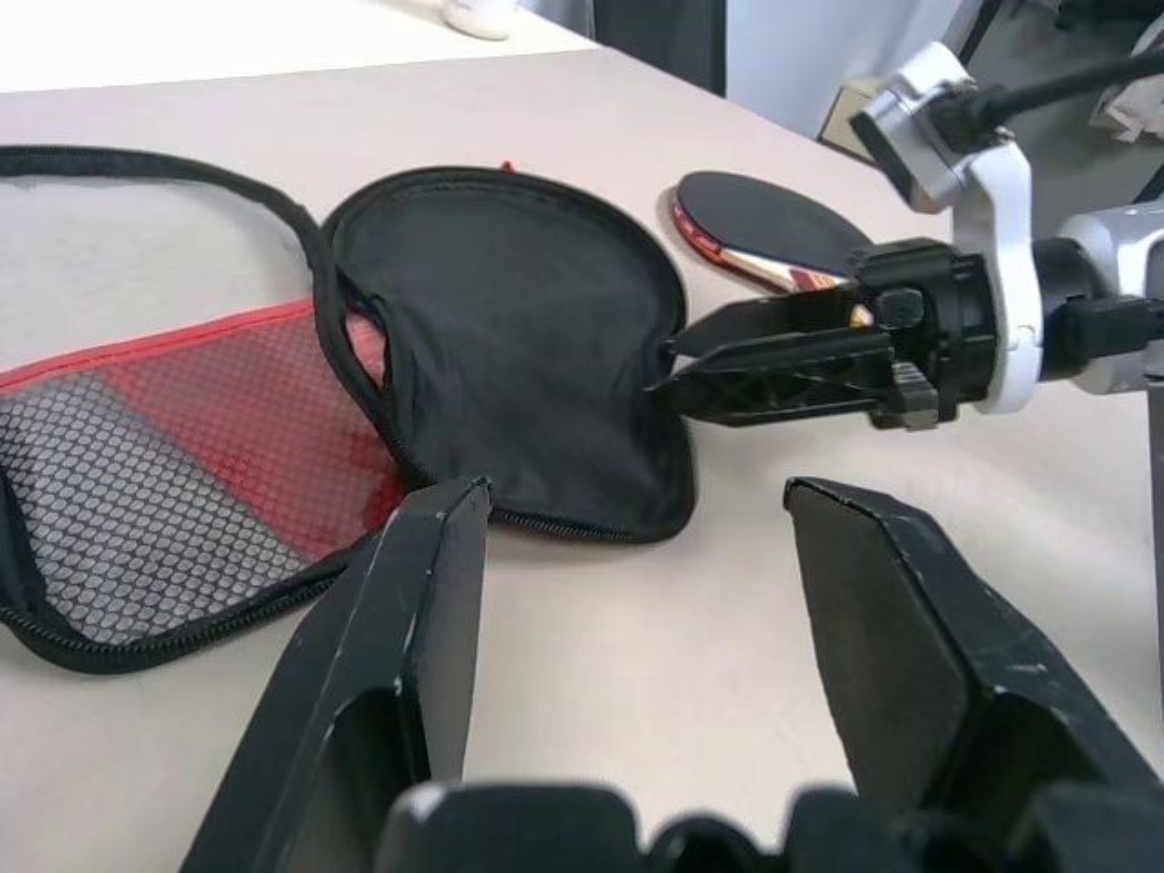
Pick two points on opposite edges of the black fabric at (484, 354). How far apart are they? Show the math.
Physical size ≈ 14.4 cm
Edges: (326, 354), (666, 354)
Size in the image = 666 − 326 = 340 px
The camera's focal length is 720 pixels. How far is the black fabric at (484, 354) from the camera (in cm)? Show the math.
Distance from the camera = focal length × physical size / size in the image = 720 × 14.4 / 340 = 30.5 cm
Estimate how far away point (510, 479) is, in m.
0.247
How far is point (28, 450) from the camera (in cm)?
20.3
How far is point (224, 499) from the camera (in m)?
0.213
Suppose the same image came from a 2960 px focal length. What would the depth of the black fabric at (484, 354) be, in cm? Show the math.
Distance from the camera = focal length × physical size / size in the image = 2960 × 14.4 / 340 = 125.4 cm
